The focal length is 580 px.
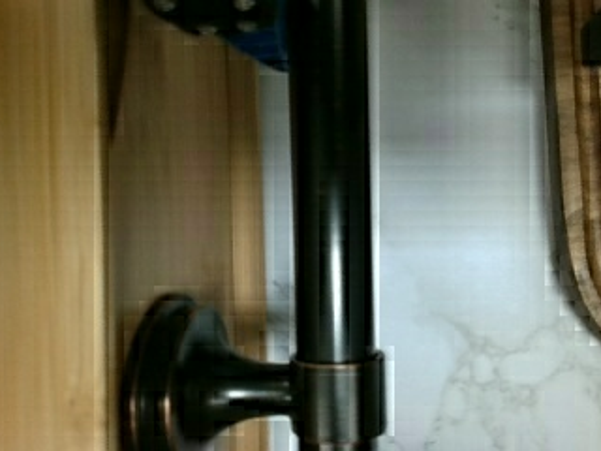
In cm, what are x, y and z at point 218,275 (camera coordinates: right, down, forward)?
(-2.8, 1.7, 20.2)

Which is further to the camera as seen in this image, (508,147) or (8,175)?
(508,147)

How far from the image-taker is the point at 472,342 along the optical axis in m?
0.23

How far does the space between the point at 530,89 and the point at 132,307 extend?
16.8 cm

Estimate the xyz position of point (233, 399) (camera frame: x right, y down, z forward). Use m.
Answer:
(-0.017, 0.044, 0.149)

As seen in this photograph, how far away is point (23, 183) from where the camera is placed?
11.7 cm

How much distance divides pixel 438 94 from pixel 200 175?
10.3 cm

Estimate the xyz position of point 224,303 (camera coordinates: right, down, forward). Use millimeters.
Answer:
(-27, 28, 206)

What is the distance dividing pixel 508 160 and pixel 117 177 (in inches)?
6.08

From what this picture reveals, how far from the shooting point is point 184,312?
0.510 ft

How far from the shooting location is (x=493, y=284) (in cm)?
22.5

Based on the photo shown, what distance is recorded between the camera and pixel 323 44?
144 millimetres

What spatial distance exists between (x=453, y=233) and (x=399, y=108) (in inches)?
2.16

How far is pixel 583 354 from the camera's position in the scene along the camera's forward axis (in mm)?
218

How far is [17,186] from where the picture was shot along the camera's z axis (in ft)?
0.39

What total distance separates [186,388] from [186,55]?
96 mm

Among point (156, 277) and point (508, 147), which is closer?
point (156, 277)

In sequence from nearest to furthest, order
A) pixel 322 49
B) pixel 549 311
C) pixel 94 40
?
pixel 94 40, pixel 322 49, pixel 549 311

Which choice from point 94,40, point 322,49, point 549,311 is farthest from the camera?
point 549,311

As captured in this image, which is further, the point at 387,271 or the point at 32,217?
the point at 387,271

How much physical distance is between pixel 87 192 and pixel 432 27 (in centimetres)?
16.3

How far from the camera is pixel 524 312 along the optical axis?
8.76 inches

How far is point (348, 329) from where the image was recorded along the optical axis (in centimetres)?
14.6
